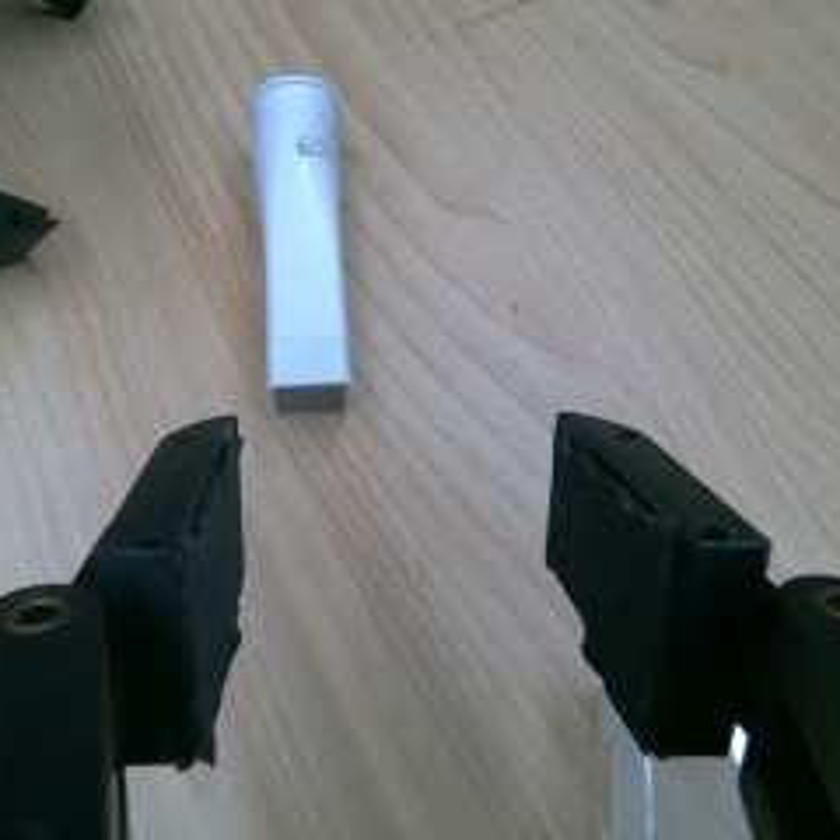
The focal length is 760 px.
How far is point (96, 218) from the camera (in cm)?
21.5
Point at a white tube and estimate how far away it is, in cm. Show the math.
Location: (295, 103)
Edges: (264, 244), (341, 241)
Span in pixels = √((341 - 264)² + (244 - 241)²) = 77 px
Physical span ≈ 1.9 cm
Distance from the camera = focal length · physical span / span in pixels = 760 · 1.9 / 77 = 18.8 cm
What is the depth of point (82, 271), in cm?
20.8
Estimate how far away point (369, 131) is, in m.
0.228
